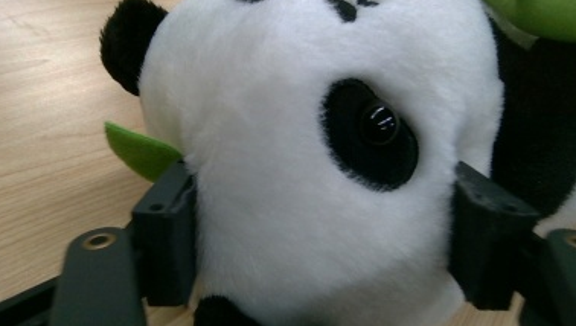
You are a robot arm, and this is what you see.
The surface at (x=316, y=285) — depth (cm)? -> 7.2 centimetres
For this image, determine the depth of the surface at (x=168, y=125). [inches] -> 3.6 inches
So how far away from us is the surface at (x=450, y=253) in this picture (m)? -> 0.080 metres
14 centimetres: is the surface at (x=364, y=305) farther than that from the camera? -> No
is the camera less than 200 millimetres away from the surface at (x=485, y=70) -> Yes
